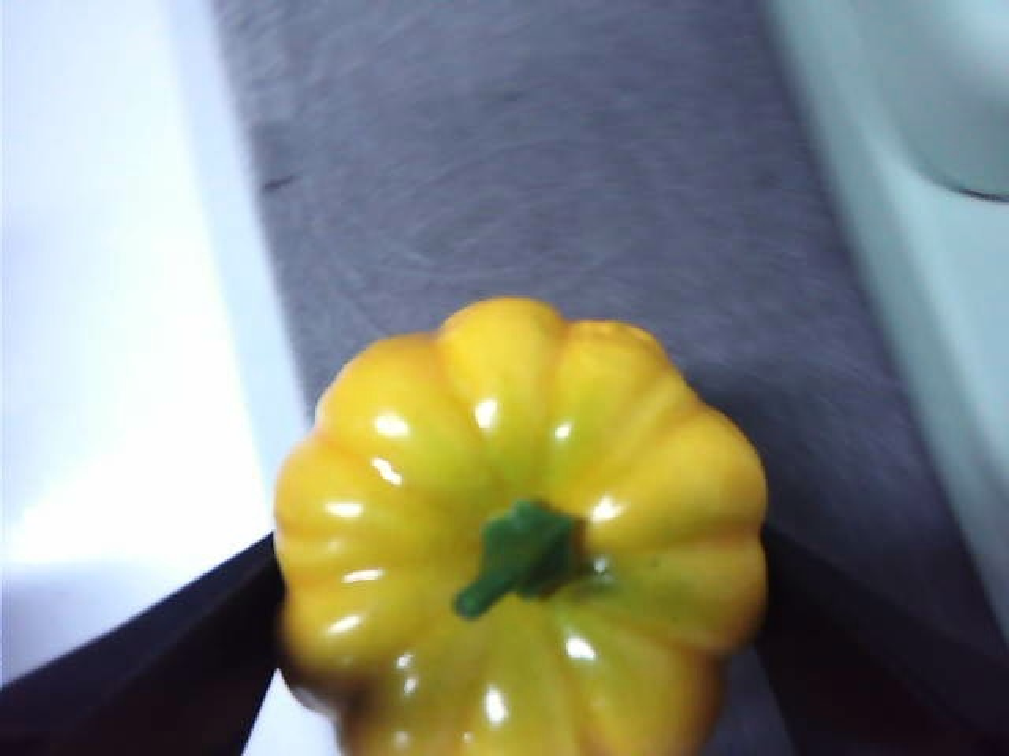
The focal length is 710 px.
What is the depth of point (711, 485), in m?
0.093
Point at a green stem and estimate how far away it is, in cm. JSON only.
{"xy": [519, 555], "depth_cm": 8.6}
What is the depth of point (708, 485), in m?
0.093
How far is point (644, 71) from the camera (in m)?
0.209
